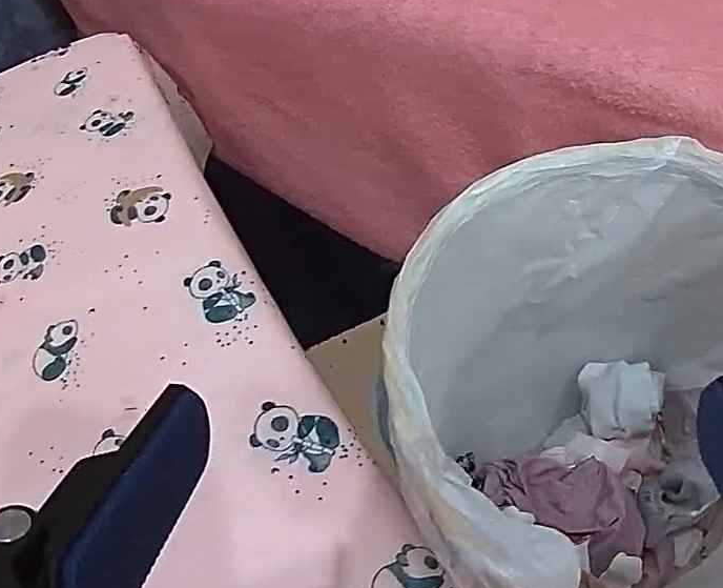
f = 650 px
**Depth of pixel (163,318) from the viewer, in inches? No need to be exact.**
11

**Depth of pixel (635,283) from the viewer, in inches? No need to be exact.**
14

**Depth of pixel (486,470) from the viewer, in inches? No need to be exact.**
16

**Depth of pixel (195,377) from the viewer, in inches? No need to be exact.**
10

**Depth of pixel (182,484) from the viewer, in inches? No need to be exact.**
4

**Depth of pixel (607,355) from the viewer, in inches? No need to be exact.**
16

